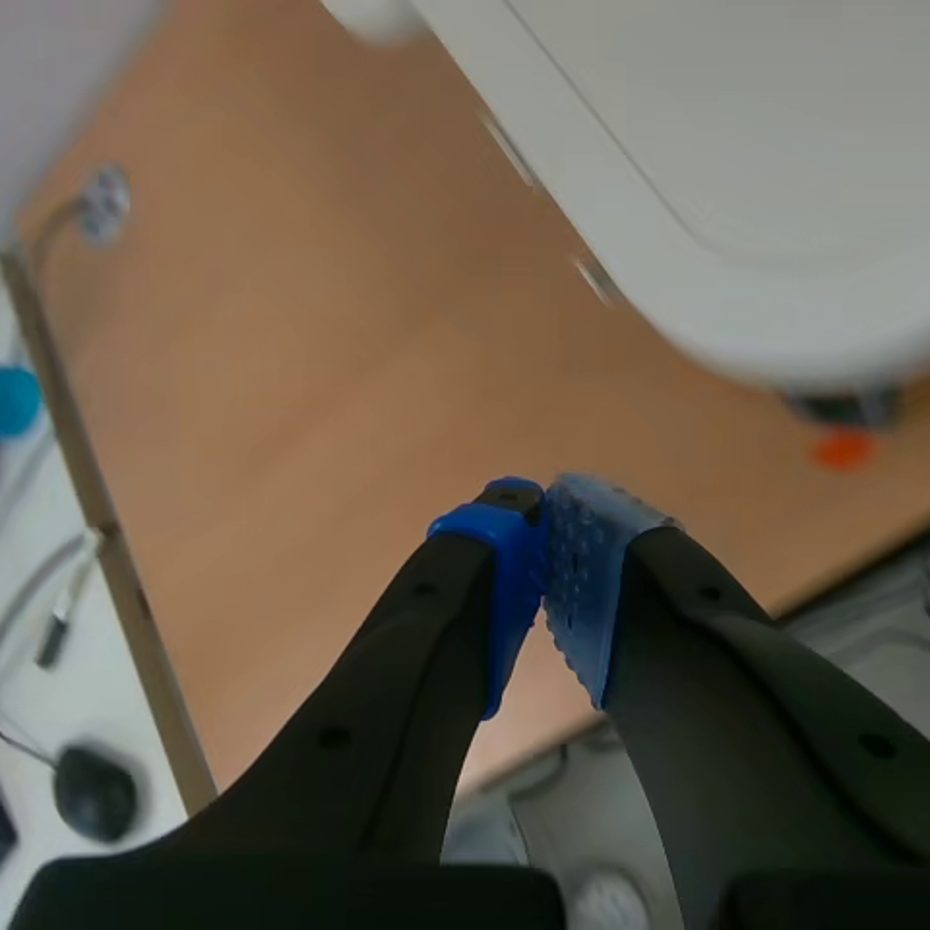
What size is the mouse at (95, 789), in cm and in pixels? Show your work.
Real size ≈ 6.5 cm
Opposite edges: (95, 750), (95, 839)
Size in pixels = 839 − 750 = 89 px
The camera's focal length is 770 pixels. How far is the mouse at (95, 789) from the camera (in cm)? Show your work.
Depth = focal length × real size / size in pixels = 770 × 6.5 / 89 = 56.2 cm
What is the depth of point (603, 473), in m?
0.42
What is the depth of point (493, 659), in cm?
11.4
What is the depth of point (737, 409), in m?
0.39
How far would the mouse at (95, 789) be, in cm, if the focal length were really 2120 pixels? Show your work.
Depth = focal length × real size / size in pixels = 2120 × 6.5 / 89 = 154.8 cm
